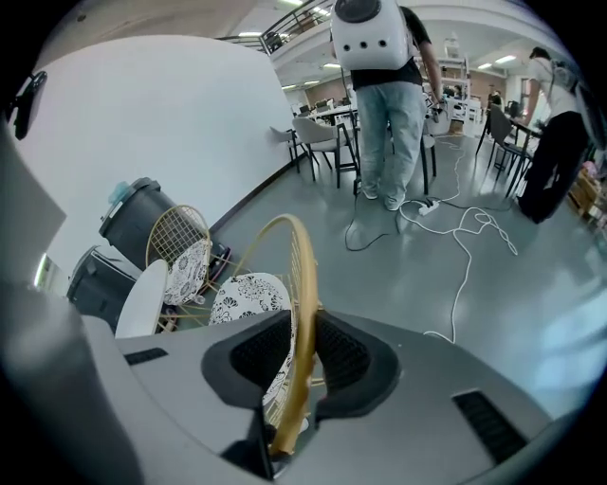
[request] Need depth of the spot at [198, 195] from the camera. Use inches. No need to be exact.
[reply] Approximately 63 in.
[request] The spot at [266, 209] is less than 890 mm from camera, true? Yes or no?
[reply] no
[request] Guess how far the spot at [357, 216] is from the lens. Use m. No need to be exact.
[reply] The spot at [357, 216] sits about 1.11 m away.
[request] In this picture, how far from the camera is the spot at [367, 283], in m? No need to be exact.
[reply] The camera is 0.77 m from the spot at [367, 283].
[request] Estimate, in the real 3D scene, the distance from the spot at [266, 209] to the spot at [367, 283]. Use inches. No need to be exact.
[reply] Roughly 53 in.
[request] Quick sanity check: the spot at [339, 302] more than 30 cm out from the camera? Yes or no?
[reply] yes
